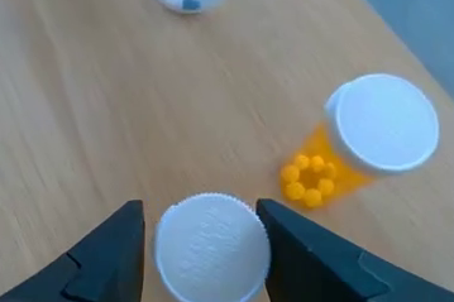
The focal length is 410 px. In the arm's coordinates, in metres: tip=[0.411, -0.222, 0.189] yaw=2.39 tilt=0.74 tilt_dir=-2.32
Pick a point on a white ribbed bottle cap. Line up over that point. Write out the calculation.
White ribbed bottle cap: at (211, 249)
Spot straight below the gripper: (207, 214)
Offset right in the image ≈ 0.000 m
Offset up in the image ≈ -0.011 m
Image right, in the arm's axes = (cos(yaw), sin(yaw)) = (cos(2.39), sin(2.39)) = (-0.731, 0.683)
Image up, in the arm's axes = (-sin(yaw), cos(yaw)) = (-0.683, -0.731)
Move = offset right * image right + offset up * image up = 0.000 * (-0.731, 0.683) + (-0.011) * (-0.683, -0.731) = (0.008, 0.008) m
Goal = tip + move = (0.411, -0.222) + (0.008, 0.008) = (0.419, -0.214) m
Distance to move = sqrt(0.008^2 + 0.008^2) = 0.011 m
Already lined up (within 0.02 m)? 0.011 < 0.02, so yes
